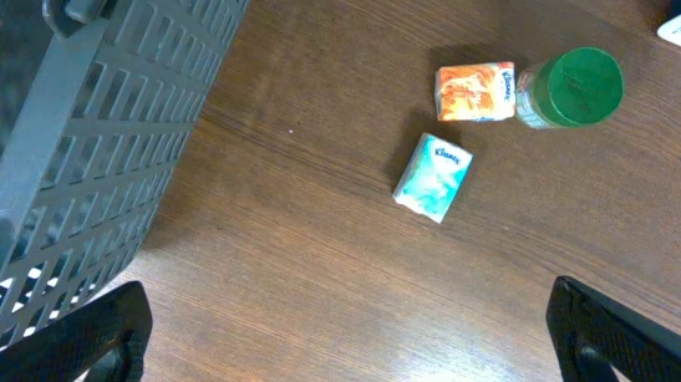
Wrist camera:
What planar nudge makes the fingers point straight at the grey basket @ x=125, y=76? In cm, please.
12.0 to the left / 1.8 up

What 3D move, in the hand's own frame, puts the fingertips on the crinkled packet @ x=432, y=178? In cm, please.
7.7 to the right / 11.7 down / 27.2 forward

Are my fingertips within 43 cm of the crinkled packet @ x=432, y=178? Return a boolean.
True

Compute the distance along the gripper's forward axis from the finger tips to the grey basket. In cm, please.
13.8

